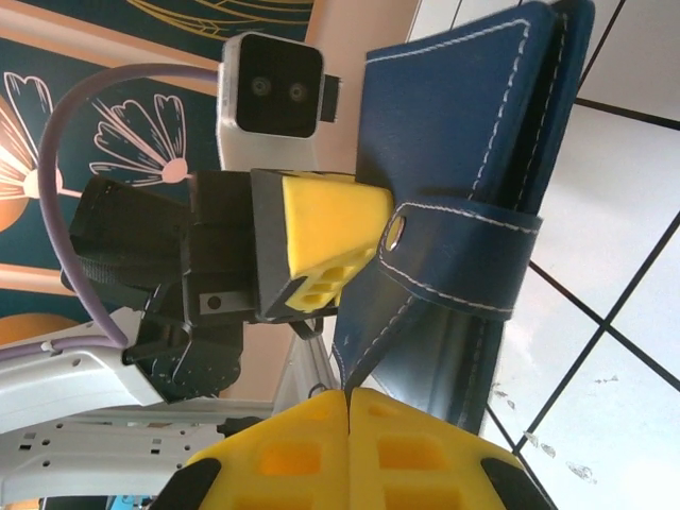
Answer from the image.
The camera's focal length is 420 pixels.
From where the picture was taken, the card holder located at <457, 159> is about 9.2 centimeters away.
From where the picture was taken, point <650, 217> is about 20.5 centimeters away.
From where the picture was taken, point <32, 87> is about 49.9 centimeters away.
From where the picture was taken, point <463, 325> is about 10.3 centimeters away.
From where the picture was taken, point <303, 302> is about 15.9 centimeters away.
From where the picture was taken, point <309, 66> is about 19.3 centimeters away.
